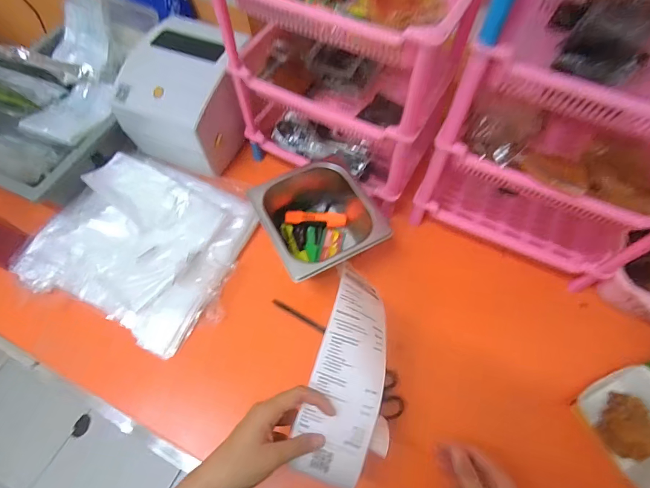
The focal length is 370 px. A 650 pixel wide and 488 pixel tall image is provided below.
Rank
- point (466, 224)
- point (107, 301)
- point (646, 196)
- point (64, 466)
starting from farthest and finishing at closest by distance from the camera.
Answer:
point (64, 466) → point (466, 224) → point (107, 301) → point (646, 196)

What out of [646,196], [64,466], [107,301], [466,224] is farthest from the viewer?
[64,466]

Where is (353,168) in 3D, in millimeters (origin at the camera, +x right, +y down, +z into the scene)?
(49, -130, 637)

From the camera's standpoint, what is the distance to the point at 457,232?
0.67 m

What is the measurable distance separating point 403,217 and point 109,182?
52.4 cm

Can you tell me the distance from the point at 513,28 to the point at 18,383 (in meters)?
1.90

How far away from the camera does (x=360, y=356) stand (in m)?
0.40

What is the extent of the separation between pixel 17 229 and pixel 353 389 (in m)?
0.59

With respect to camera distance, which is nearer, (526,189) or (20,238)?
(526,189)

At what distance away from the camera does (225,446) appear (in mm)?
355

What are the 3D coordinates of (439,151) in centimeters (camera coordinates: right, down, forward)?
(15.1, -12.2, 48.7)

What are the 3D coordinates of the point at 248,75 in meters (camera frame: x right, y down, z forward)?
(-0.111, -0.244, 0.535)

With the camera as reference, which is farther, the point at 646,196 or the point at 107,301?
the point at 107,301

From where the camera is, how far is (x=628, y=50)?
0.40m

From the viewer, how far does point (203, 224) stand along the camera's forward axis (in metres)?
0.61

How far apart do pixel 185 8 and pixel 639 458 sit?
1.04 m

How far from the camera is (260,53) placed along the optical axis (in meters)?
0.57

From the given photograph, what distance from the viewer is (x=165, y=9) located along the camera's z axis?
73.4 cm

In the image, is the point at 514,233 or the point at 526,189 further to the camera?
the point at 514,233

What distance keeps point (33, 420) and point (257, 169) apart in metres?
1.51

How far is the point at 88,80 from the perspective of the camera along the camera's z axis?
679mm

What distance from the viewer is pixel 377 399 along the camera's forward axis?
0.39 metres

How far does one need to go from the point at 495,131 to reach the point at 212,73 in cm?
44.4
